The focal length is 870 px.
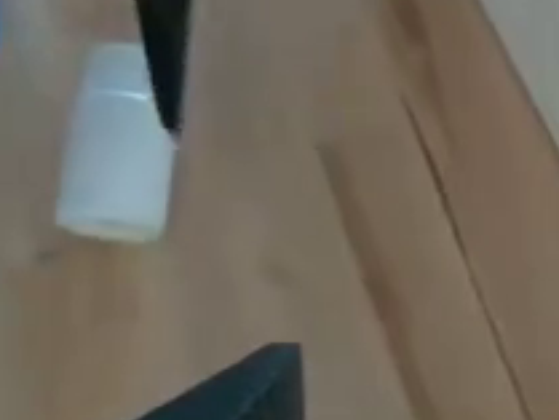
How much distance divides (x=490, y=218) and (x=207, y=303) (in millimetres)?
125

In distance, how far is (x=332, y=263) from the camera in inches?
14.67

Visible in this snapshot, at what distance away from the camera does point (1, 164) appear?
391mm

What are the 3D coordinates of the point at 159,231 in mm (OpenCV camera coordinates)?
(-44, 9, 359)

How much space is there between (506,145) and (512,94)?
0.083ft

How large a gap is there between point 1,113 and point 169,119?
10.9 cm

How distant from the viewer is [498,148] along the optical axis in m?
0.38

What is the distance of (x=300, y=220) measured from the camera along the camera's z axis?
0.38m

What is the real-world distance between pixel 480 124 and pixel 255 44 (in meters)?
0.11

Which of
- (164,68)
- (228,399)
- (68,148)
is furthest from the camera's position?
(68,148)

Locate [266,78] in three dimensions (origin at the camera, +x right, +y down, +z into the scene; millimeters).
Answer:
(-4, -58, 397)

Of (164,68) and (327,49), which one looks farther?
(327,49)

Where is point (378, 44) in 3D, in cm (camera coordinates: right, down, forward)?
(4.6, -7.5, 39.9)

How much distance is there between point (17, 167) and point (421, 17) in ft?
0.61

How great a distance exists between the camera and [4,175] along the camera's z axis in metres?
0.39

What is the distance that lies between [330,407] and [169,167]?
116mm

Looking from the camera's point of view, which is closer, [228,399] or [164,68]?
[228,399]

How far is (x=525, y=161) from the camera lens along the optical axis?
1.248 ft

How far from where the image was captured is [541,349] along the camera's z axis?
14.08 inches

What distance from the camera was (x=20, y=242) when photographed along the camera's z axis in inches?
15.02

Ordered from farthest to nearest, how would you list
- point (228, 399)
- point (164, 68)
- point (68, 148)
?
point (68, 148)
point (164, 68)
point (228, 399)

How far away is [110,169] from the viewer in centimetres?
35.3
